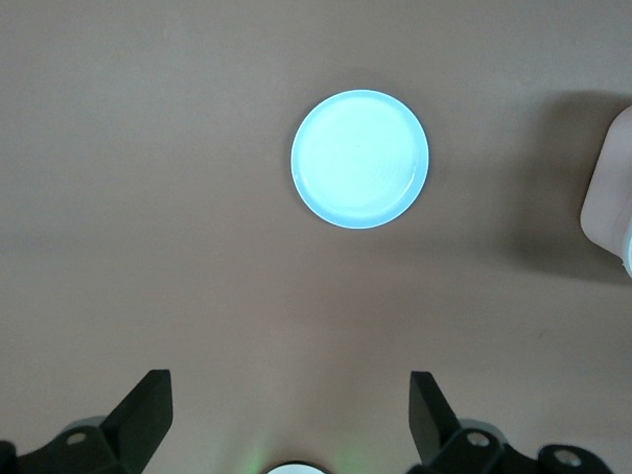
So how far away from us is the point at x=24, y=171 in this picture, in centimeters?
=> I'd estimate 59.1 cm.
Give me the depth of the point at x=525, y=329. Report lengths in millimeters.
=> Approximately 621 mm.
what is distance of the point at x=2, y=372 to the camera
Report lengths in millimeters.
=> It's roughly 685 mm from the lens.
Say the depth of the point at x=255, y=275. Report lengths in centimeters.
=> 61.7 cm or so.
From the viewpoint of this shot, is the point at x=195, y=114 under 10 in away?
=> No.
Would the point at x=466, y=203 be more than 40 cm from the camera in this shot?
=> Yes.
